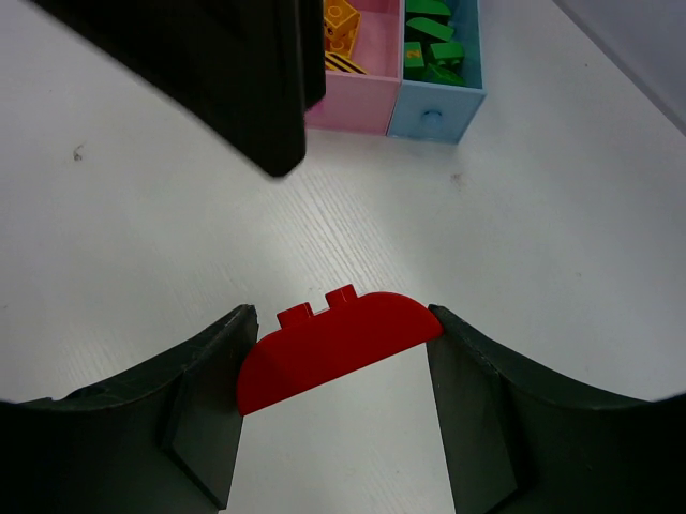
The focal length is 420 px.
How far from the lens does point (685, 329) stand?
37.1 centimetres

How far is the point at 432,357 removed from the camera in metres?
0.136

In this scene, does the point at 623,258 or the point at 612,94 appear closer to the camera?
the point at 623,258

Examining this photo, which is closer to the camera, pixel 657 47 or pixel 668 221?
pixel 668 221

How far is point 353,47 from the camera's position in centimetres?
44.6

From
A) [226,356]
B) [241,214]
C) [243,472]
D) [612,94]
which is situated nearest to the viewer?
[226,356]

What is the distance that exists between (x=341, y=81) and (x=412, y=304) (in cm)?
28.0

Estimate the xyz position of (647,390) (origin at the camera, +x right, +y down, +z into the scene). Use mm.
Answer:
(258, 113, 349)

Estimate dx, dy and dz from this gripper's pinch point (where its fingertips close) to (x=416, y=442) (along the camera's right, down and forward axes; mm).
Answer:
(59, 123, 173)

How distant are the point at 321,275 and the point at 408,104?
170mm

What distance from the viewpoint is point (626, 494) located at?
48mm

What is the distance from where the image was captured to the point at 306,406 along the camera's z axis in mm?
325

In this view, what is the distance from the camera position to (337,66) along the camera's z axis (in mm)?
399

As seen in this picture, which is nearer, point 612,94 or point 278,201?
point 278,201

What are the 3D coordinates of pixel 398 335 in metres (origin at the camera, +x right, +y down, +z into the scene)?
(0.017, 0.023, 0.122)

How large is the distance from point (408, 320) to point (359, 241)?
0.257 meters

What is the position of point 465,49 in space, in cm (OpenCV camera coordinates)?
(12.5, -20.3, 41.4)

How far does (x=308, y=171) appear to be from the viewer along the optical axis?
1.304ft

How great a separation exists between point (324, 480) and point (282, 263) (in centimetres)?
17.2

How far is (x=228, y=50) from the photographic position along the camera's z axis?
87mm

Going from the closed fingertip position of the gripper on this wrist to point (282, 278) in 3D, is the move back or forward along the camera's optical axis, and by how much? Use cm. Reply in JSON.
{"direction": "forward", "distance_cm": 21.0}

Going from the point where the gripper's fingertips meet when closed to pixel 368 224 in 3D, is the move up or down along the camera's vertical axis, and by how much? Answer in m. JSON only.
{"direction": "up", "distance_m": 0.049}

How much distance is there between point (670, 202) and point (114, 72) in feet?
1.878

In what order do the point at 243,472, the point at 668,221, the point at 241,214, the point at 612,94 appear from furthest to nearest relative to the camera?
the point at 612,94 → the point at 668,221 → the point at 241,214 → the point at 243,472

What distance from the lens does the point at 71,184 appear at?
0.375 meters

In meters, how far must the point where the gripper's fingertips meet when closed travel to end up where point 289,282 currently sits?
0.214

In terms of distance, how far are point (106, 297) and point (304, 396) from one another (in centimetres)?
18.1
